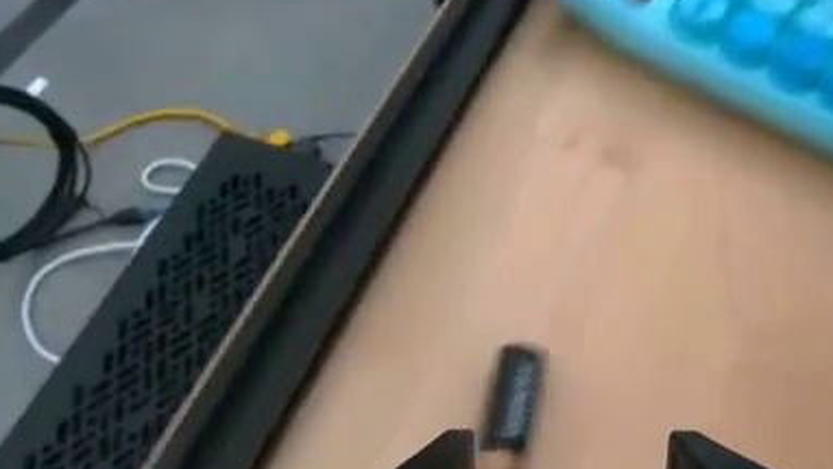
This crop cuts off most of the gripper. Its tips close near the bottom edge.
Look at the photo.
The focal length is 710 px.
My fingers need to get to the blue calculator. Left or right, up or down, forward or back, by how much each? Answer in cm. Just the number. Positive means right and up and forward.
(9.6, 7.2, 17.3)
